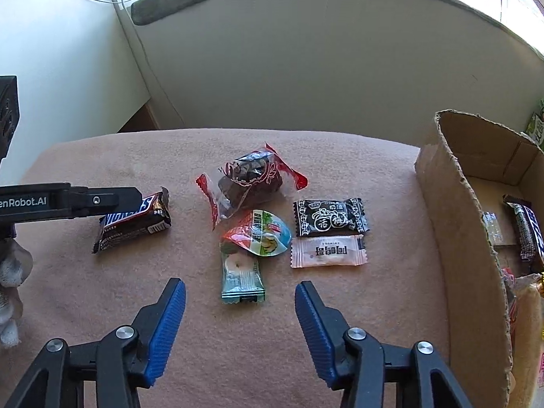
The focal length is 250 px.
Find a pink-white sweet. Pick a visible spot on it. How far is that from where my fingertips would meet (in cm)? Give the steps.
Where the fingertips would meet: pixel (239, 290), depth ≈ 12.9 cm
Pink-white sweet: pixel (327, 251), depth ≈ 14.8 cm
Forward = object depth - fingertip depth = 14.8 - 12.9 = 1.9 cm
Right of the fingertips ≈ 5.5 cm
Down from the fingertips ≈ -1.8 cm
Distance = sqrt(forward^2 + right^2 + down^2) = sqrt(1.9^2 + 5.5^2 + (-1.8)^2) = 6.1 cm
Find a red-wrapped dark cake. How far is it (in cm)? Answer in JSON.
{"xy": [250, 180], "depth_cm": 16.6}
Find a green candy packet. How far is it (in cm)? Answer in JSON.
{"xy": [242, 280], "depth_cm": 14.7}
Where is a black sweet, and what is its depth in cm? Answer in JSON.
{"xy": [330, 217], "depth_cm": 15.6}
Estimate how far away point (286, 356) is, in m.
0.12
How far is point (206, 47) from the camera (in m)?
0.50
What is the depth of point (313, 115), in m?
0.58
